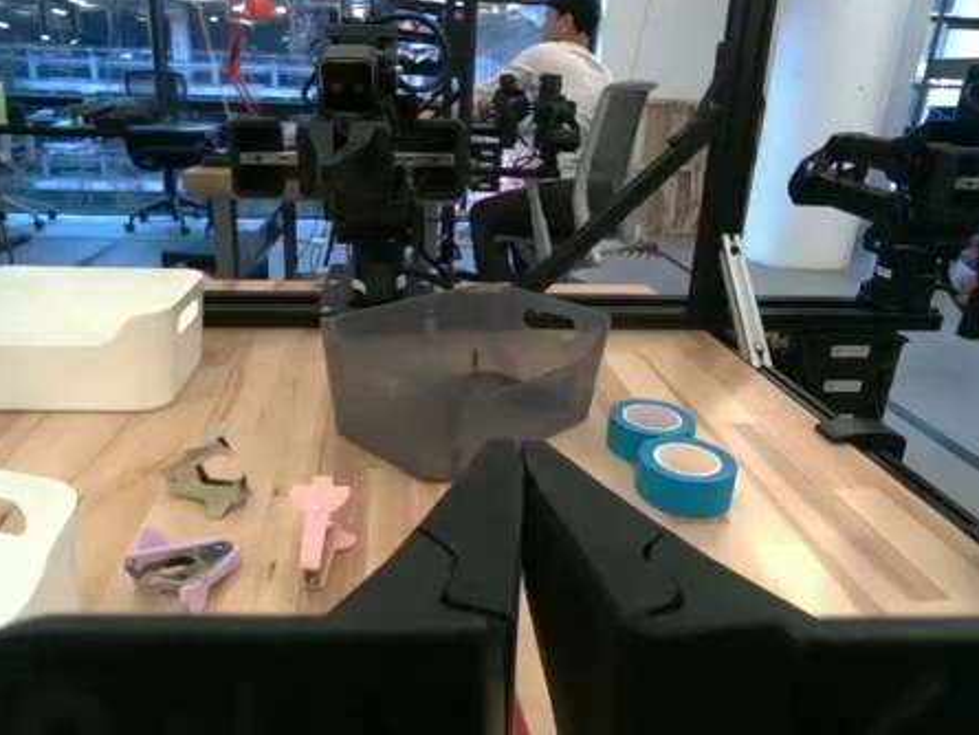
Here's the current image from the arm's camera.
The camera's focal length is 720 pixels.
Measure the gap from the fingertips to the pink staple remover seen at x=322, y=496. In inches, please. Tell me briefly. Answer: Approximately 11.4 inches.
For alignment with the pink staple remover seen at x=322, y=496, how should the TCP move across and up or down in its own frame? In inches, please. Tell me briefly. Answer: It's 3.2 inches left and 5.9 inches down.
